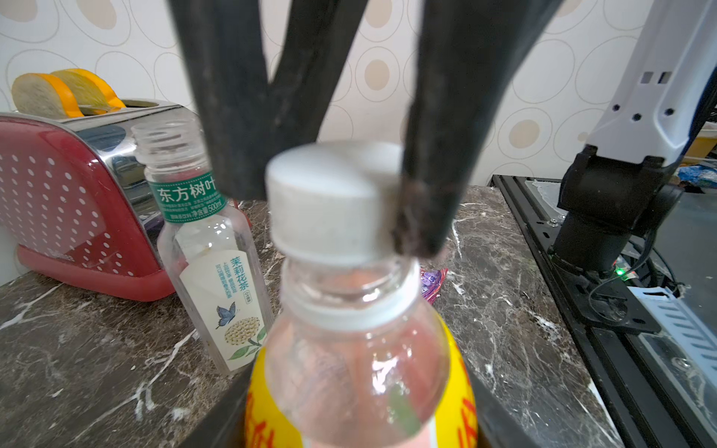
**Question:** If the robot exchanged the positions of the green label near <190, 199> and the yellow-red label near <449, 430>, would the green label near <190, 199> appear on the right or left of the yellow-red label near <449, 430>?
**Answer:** Right

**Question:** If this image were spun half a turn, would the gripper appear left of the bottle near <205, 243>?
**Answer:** Yes

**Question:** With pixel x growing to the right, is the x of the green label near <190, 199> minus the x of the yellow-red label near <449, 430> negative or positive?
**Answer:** Negative

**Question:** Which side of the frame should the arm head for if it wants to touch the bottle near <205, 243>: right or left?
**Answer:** Left

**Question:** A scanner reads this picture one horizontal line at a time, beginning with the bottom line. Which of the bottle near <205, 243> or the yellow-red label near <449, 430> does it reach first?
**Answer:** The yellow-red label

